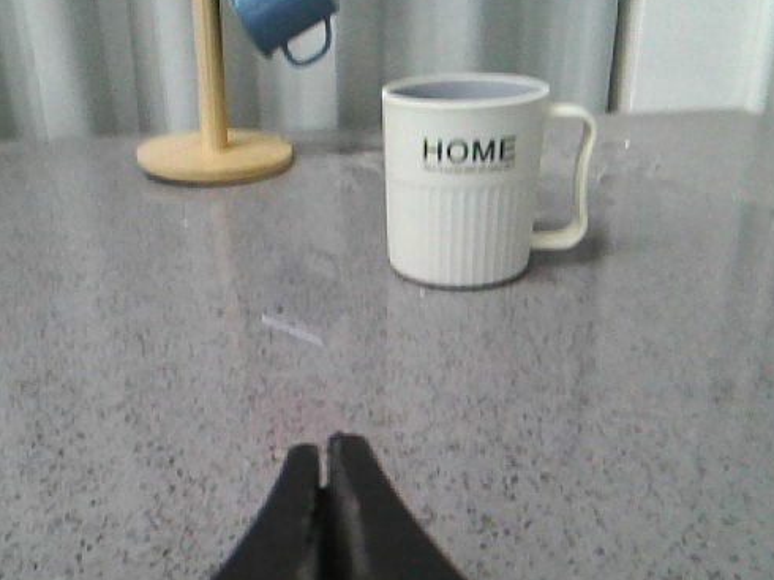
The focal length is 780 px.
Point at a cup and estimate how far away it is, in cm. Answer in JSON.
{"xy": [462, 133], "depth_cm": 36.8}
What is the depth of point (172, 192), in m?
0.579
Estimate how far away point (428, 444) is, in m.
0.280
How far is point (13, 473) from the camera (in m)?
0.274
